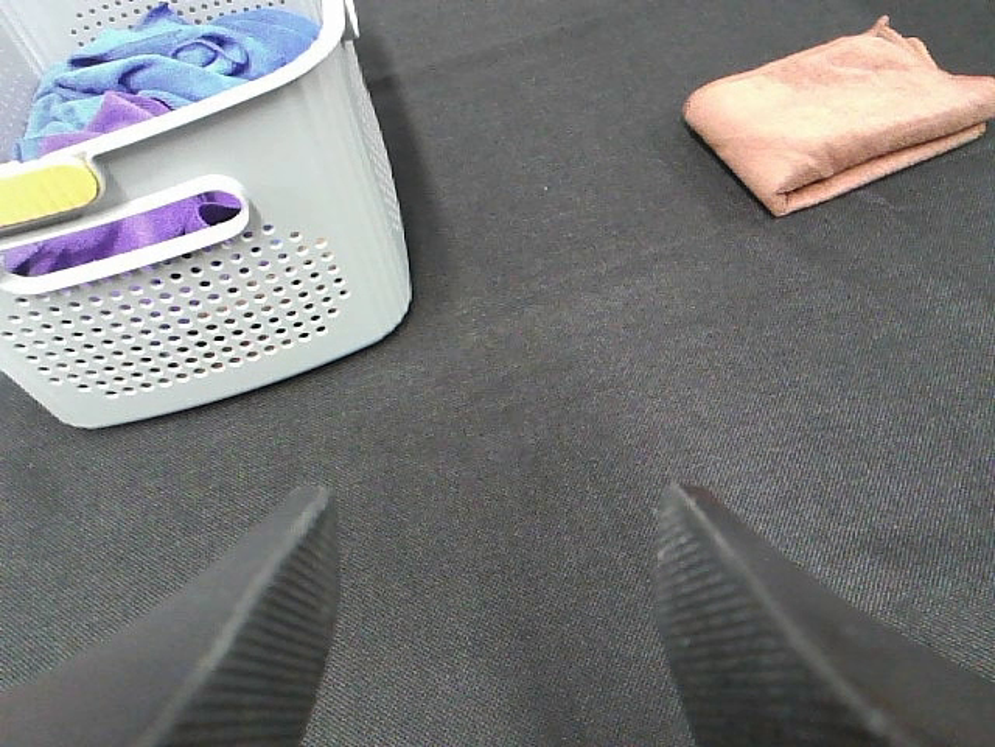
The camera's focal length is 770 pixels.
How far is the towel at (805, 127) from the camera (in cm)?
52.7
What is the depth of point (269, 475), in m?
0.43
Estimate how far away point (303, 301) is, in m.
0.42
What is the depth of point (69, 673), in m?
0.07
